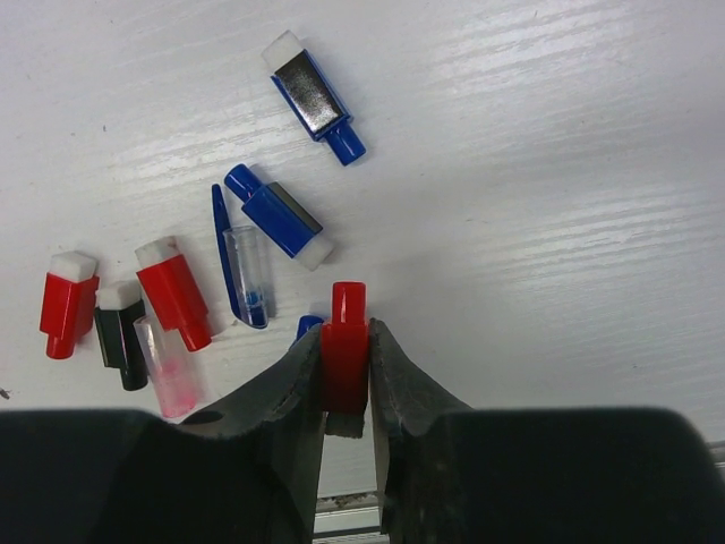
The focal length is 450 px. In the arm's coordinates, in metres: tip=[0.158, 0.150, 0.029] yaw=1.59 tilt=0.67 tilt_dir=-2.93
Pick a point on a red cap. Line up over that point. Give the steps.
Red cap: at (343, 346)
Going straight down, the gripper lands at: (348, 333)
Gap right in the image: about 0.003 m
Gap up in the image: about 0.004 m
Image right, in the arm's axes = (cos(yaw), sin(yaw)) = (cos(1.59), sin(1.59)) = (-0.019, 1.000)
Image up, in the arm's axes = (-sin(yaw), cos(yaw)) = (-1.000, -0.019)
Move = gap right * image right + gap up * image up = 0.003 * (-0.019, 1.000) + 0.004 * (-1.000, -0.019) = (-0.004, 0.003) m
Target = tip + move = (0.158, 0.150) + (-0.004, 0.003) = (0.154, 0.153) m
Distance to move = sqrt((-0.004)^2 + 0.003^2) = 0.005 m
Lined up before moving (within 0.02 m)? 0.005 < 0.02, so yes
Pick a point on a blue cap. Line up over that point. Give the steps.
Blue cap: at (240, 180)
Going straight down, the gripper lands at: (348, 333)
Gap right in the image: about -0.032 m
Gap up in the image: about 0.051 m
Image right, in the arm's axes = (cos(yaw), sin(yaw)) = (cos(1.59), sin(1.59)) = (-0.019, 1.000)
Image up, in the arm's axes = (-sin(yaw), cos(yaw)) = (-1.000, -0.019)
Move = gap right * image right + gap up * image up = -0.032 * (-0.019, 1.000) + 0.051 * (-1.000, -0.019) = (-0.050, -0.033) m
Target = tip + move = (0.158, 0.150) + (-0.050, -0.033) = (0.108, 0.117) m
Distance to move = sqrt((-0.050)^2 + (-0.033)^2) = 0.060 m
Lined up before moving (within 0.02 m)? 0.060 >= 0.02, so no
